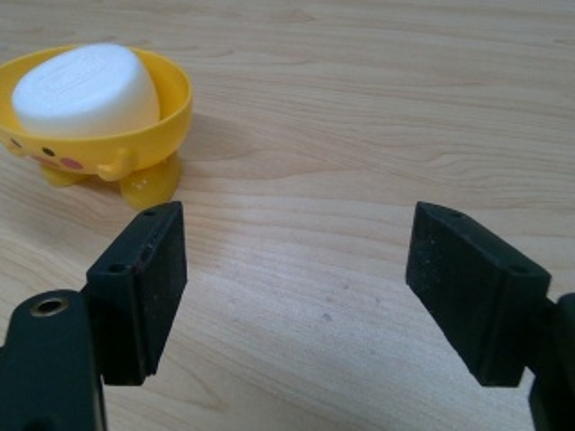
Estimate the camera's range to the surface at (69,221). Approx. 8.1 in
closer one? the surface at (220,117) / the surface at (2,311) The surface at (2,311)
What depth does the camera see the surface at (200,157) at? Approx. 9.0 in
Which one is less deep in the scene, the surface at (326,275) or the surface at (509,176)? The surface at (326,275)
Checking: how far is the surface at (236,309) from my camera right now? Approx. 6.6 in
